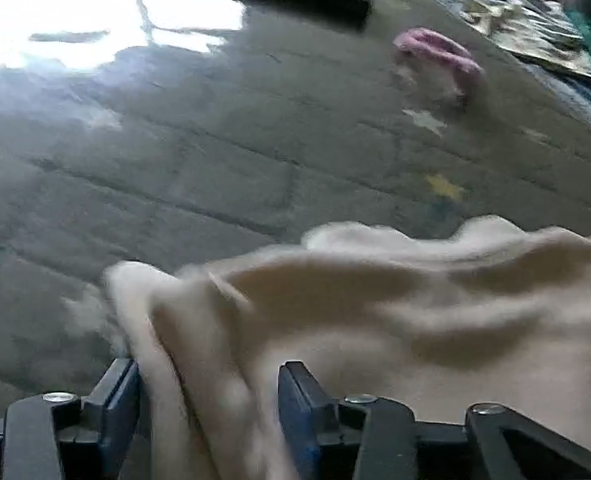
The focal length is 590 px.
is the camera less than 0.2 m away from the point at (460, 110)
(yes/no) Answer: No
is the camera less than 0.091 m away from the point at (327, 332)
(yes/no) Answer: No
is the camera less than 0.6 m away from the point at (215, 6)
(yes/no) Answer: Yes
is the camera less than 0.2 m away from the point at (358, 91)
(yes/no) Answer: No
is the camera less than 0.1 m away from the point at (179, 201)
(yes/no) Answer: No
is the camera less than 0.09 m away from the point at (16, 251)
(yes/no) Answer: No
